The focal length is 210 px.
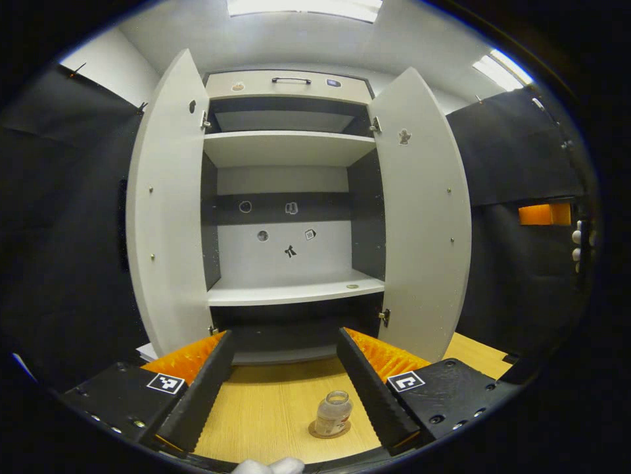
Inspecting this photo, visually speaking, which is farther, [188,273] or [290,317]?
[290,317]

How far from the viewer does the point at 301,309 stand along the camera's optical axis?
2.325 ft

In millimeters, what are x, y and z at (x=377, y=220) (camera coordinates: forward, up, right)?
(578, 54, 178)

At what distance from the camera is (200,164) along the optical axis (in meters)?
0.395

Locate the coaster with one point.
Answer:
(319, 432)

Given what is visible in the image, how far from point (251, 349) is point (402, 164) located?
0.651 meters

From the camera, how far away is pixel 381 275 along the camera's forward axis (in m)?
0.567

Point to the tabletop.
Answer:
(266,408)

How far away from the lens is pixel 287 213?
27.75 inches

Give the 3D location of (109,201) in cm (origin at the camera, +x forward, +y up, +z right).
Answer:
(57.2, 19.0, -89.0)

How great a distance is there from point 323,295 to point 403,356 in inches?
15.41

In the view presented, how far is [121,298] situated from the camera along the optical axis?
0.597 metres

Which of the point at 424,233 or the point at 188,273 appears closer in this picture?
the point at 188,273

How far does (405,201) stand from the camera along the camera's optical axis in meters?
0.442

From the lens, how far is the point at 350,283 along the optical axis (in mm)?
577

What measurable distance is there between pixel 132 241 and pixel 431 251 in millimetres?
470

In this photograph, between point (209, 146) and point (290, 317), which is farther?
point (290, 317)

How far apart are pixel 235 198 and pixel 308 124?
0.397 metres

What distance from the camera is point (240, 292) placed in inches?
18.95
